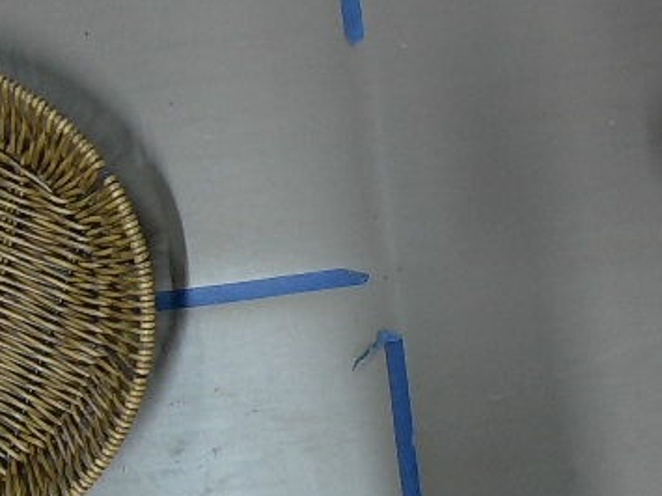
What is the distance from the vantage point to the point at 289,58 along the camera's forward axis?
446 millimetres

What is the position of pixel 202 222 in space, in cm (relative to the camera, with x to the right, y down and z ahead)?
(-6.6, -1.3, 45.6)

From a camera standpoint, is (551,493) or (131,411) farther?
(551,493)

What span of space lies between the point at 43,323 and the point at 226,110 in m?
0.143

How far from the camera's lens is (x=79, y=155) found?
41.8 centimetres

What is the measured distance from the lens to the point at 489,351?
1.492 ft

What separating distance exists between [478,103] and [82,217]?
0.682ft

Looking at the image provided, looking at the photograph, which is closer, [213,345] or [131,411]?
[131,411]

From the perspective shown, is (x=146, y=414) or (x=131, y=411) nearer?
(x=131, y=411)

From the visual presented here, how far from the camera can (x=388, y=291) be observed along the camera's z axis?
0.455 m

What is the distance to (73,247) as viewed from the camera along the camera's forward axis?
1.482ft

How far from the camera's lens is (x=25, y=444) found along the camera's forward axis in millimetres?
459

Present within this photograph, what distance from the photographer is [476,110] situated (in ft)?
1.457

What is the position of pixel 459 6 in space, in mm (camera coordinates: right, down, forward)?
(65, -123, 440)

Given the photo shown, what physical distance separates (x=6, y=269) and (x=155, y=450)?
12.0cm

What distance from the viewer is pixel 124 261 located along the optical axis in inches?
17.06

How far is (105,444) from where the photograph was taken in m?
0.426

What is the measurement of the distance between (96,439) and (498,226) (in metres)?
0.229

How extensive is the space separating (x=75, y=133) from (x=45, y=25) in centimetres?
7.5

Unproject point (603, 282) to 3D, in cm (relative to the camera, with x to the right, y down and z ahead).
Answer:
(14.3, 1.8, 44.9)

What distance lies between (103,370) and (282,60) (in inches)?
7.15
